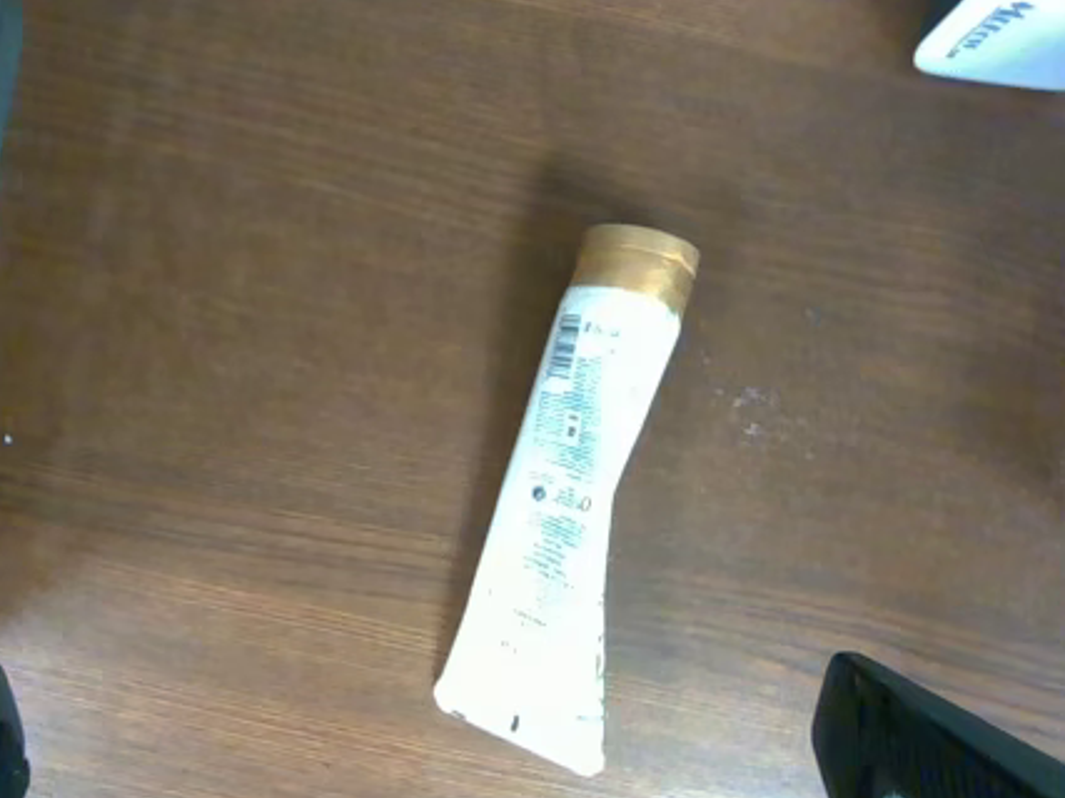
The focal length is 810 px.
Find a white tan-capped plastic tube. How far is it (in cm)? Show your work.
Pixel: (525, 669)
Endpoints: (516, 741), (613, 224)
Apparent size = sqrt((613 - 516)**2 + (741 - 224)**2) = 526 px
Actual size ~ 21.1 cm
Distance = focal length * actual size / apparent size = 810 * 21.1 / 526 = 32.5 cm
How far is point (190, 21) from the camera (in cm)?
35.6
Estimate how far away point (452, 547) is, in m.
0.36
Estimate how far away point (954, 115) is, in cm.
36.3
